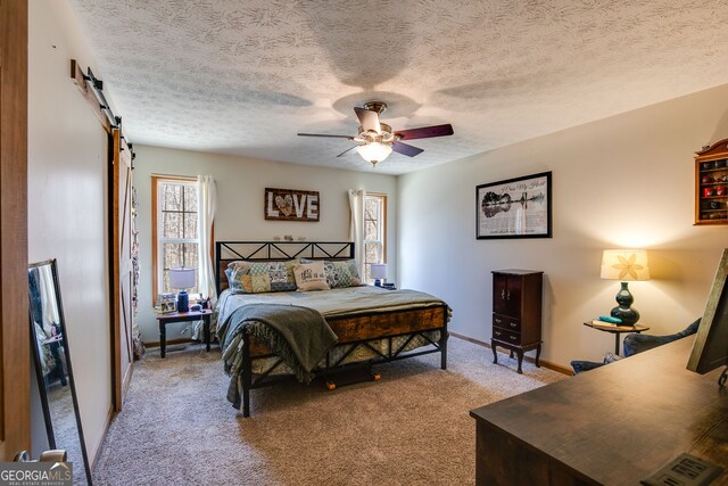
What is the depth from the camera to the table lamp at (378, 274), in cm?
559.8
